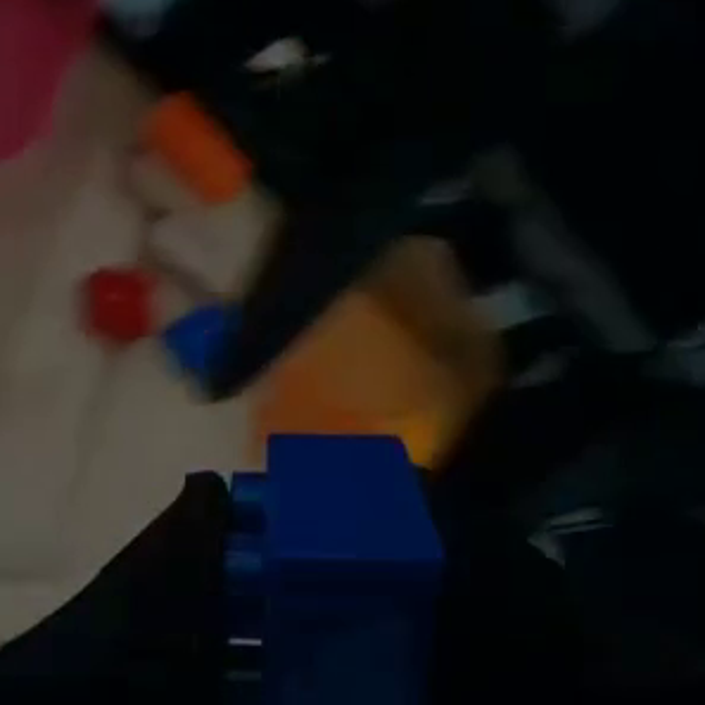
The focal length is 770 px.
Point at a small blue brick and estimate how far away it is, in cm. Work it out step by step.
Position in the image: (343, 596)
Edges: (265, 610), (432, 612)
Size in the image = sqrt((432 - 265)^2 + (612 - 610)^2) = 167 px
True size: about 1.7 cm
Distance from the camera = focal length * true size / size in the image = 770 * 1.7 / 167 = 7.8 cm
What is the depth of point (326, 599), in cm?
8.0
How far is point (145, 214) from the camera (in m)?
0.452
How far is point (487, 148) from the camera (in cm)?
13.7
